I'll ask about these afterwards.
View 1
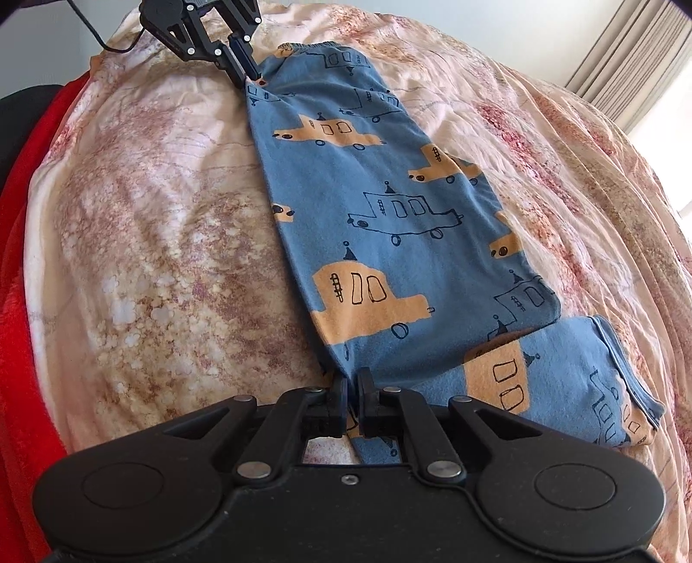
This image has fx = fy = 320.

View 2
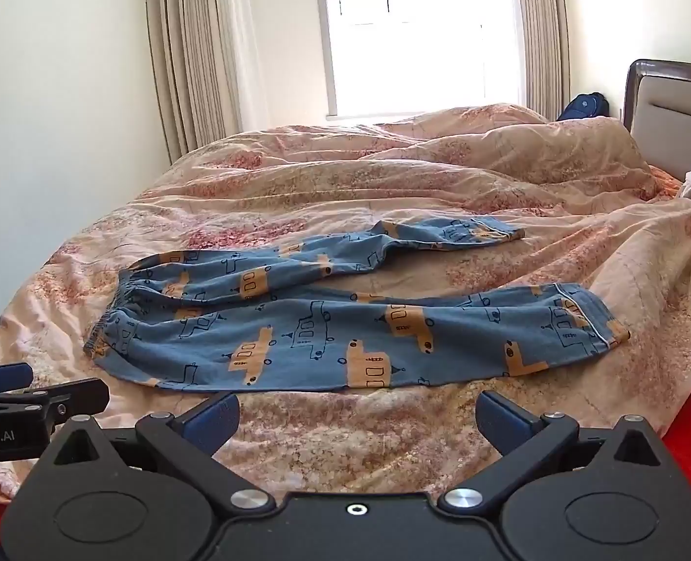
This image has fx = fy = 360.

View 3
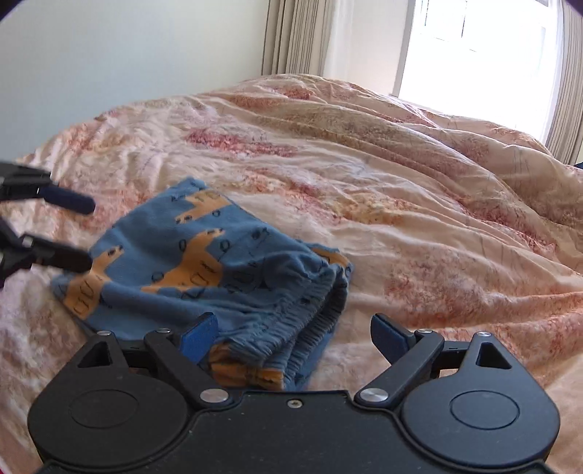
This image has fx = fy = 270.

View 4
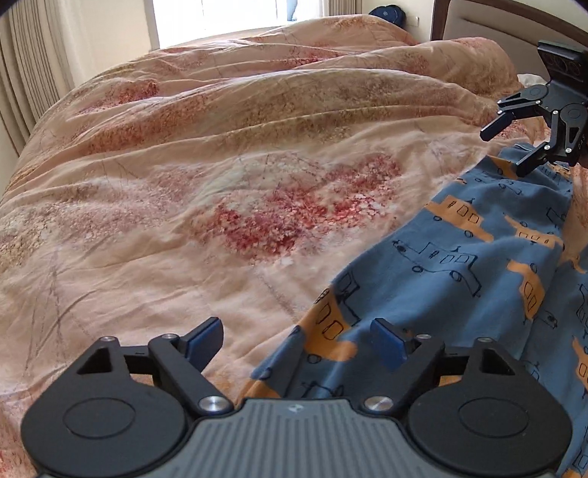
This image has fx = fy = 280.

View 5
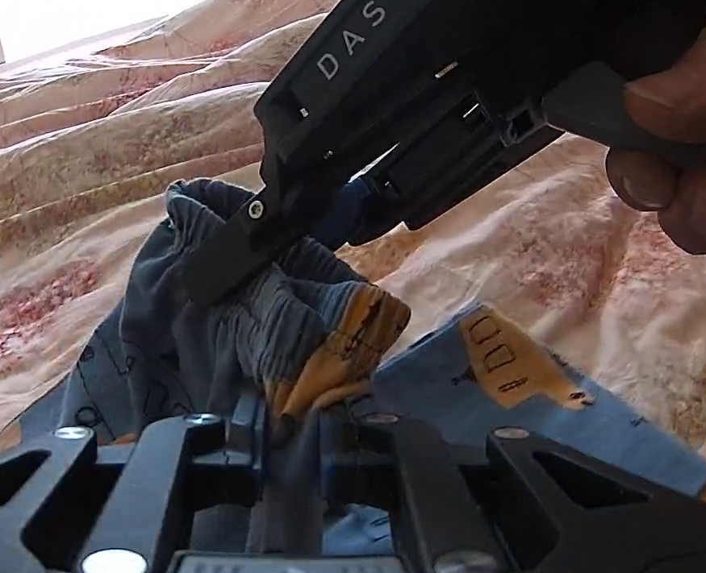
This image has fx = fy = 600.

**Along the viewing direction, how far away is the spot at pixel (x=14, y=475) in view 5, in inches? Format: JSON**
{"value_in": 2.9}

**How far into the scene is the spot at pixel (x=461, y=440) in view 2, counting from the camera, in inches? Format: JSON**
{"value_in": 10.8}

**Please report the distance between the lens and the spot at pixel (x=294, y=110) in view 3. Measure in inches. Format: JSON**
{"value_in": 25.4}

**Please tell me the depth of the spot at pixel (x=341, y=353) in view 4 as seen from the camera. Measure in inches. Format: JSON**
{"value_in": 6.4}

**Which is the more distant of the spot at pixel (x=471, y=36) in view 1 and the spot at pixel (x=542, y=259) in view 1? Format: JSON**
{"value": "spot at pixel (x=471, y=36) in view 1"}

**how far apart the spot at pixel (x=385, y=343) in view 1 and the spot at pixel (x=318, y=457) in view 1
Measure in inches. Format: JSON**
{"value_in": 2.5}

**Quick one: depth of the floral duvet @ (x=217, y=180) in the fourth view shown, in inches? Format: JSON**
{"value_in": 12.7}

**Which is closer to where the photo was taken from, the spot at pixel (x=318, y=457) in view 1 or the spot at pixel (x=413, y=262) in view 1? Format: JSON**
{"value": "spot at pixel (x=318, y=457) in view 1"}

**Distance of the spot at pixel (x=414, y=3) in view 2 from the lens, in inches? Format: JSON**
{"value_in": 102.0}

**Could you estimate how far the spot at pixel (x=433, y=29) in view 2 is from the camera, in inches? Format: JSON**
{"value_in": 106.0}

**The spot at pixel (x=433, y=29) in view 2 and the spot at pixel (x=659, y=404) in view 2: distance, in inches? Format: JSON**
{"value_in": 136.6}

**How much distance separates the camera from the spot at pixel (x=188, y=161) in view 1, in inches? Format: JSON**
{"value_in": 7.6}

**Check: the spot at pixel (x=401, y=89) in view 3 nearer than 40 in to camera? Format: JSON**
{"value": false}

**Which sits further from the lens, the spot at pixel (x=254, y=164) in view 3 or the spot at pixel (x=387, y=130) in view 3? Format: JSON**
{"value": "spot at pixel (x=387, y=130) in view 3"}

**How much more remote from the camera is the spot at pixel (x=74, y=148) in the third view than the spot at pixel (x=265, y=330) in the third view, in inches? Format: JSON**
{"value_in": 10.8}

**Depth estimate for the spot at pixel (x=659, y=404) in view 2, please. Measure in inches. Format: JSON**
{"value_in": 9.8}

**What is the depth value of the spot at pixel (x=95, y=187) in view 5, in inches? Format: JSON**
{"value_in": 22.5}

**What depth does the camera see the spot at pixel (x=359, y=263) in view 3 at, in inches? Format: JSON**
{"value_in": 9.4}

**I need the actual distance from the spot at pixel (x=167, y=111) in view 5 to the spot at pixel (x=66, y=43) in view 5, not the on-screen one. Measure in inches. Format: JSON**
{"value_in": 81.3}

